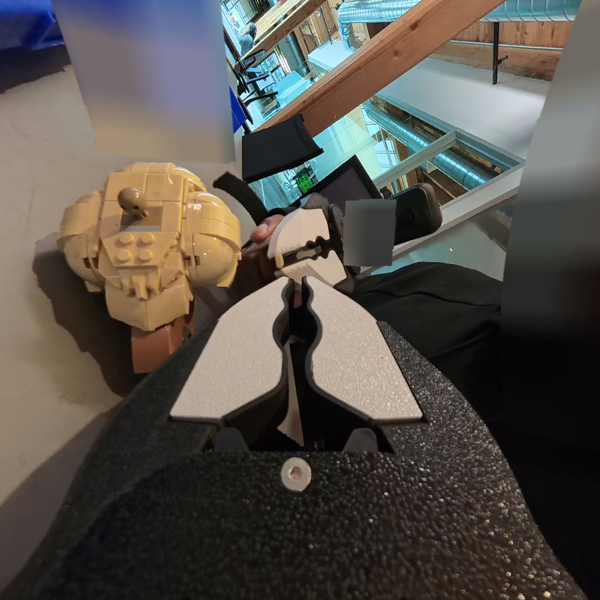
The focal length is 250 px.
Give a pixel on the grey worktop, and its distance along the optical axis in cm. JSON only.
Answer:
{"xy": [35, 342], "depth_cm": 10.1}

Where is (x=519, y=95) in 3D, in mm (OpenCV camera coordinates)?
(2099, -1946, 2449)

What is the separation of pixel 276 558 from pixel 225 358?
50 mm

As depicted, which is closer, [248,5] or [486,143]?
[486,143]

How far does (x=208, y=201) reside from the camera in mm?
122

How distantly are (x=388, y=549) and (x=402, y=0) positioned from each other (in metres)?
4.727

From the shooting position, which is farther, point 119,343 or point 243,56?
point 243,56

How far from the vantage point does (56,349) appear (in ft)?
0.348

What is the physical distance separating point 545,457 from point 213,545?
10.72 inches

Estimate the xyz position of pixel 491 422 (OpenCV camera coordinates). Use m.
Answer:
(0.172, 0.110, 0.228)

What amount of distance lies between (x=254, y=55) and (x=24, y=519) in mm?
4953

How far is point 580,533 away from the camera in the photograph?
0.558 ft

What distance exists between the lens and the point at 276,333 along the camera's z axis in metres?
0.092

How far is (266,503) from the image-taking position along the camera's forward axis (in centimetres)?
4.5

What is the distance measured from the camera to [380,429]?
0.061 metres

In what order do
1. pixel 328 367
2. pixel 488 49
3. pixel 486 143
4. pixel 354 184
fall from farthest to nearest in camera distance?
pixel 488 49 > pixel 486 143 > pixel 354 184 > pixel 328 367

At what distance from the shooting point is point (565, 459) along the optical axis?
19.3cm

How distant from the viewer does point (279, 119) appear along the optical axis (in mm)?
1370
